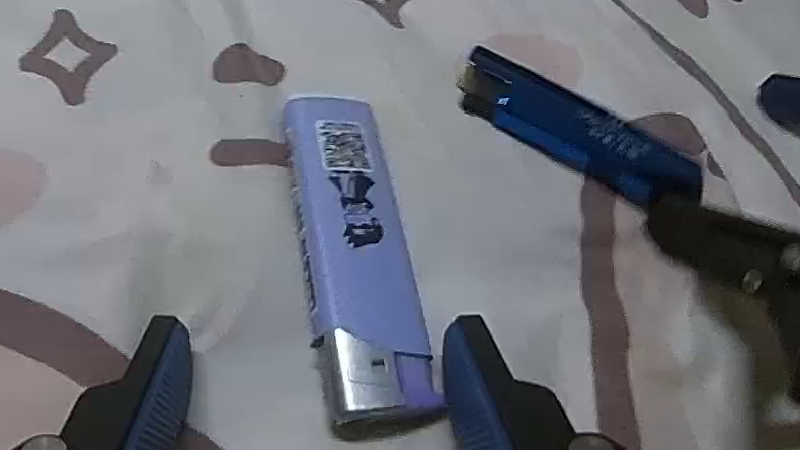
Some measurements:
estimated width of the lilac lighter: 2.2 cm.
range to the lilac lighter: 11.9 cm.
